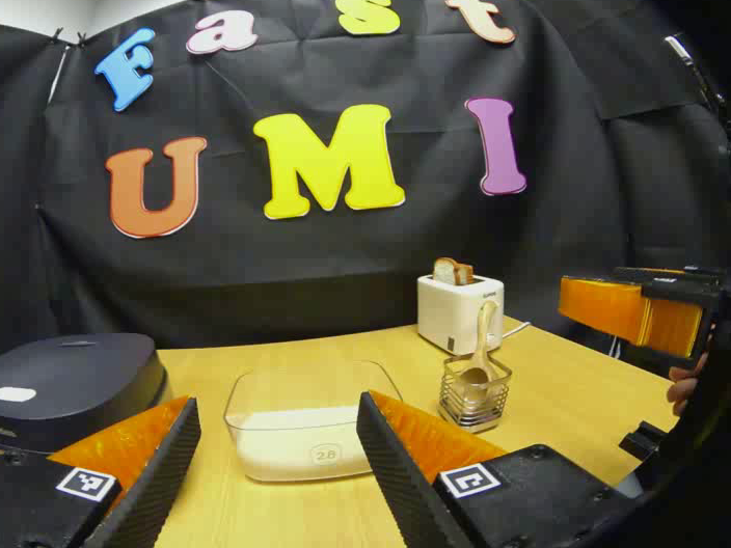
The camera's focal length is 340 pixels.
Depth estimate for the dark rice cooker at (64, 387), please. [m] About 0.163 m.
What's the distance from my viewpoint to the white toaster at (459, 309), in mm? Close to 580 mm.
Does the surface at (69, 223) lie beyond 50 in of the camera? no
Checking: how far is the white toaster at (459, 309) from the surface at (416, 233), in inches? The distance is about 9.9 in.
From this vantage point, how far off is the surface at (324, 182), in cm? The depth is 72.1 cm.
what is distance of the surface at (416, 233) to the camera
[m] I'd say 0.749 m.
